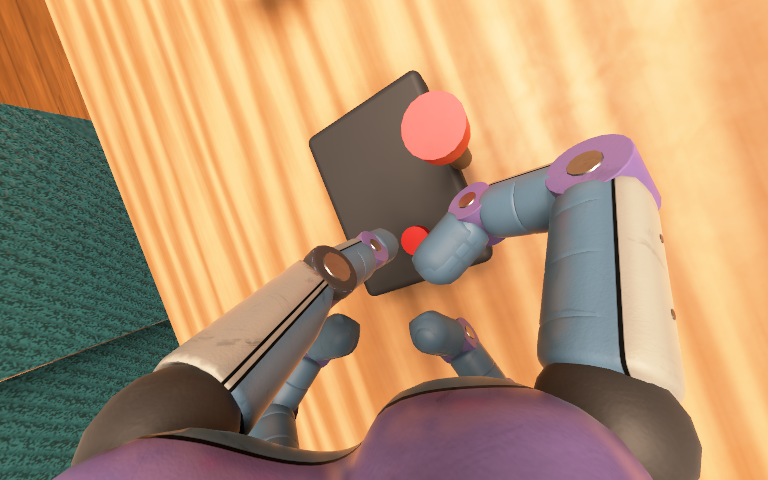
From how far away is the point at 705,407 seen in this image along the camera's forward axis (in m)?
0.219

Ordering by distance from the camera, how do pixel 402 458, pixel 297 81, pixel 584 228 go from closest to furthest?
pixel 402 458 → pixel 584 228 → pixel 297 81

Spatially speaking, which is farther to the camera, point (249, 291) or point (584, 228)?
point (249, 291)

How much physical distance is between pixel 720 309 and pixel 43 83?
11.568 feet

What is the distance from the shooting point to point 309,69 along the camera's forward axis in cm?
31.0

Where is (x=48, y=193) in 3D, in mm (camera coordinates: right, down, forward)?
(-660, -92, 531)

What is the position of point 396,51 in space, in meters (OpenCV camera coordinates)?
(0.013, -0.189, 0.271)

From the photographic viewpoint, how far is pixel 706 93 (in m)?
0.193

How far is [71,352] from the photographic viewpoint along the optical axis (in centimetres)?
48.6

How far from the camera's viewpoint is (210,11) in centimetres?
35.2

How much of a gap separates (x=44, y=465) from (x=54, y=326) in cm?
23.8

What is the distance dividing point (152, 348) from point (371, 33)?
2.662ft

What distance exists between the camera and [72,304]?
0.508m

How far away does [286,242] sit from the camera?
14.17 inches

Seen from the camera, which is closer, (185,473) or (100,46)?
(185,473)

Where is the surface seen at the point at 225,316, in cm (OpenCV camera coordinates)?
(-3.9, 1.9, 6.6)

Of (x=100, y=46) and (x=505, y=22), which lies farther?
(x=100, y=46)

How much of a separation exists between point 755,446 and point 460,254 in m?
0.320

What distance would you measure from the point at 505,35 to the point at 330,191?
20.9cm

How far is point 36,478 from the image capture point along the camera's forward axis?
18.04 inches

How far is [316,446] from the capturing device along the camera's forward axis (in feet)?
1.292

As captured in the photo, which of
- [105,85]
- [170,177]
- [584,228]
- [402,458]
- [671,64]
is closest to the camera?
[402,458]

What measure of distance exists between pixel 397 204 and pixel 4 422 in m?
0.756
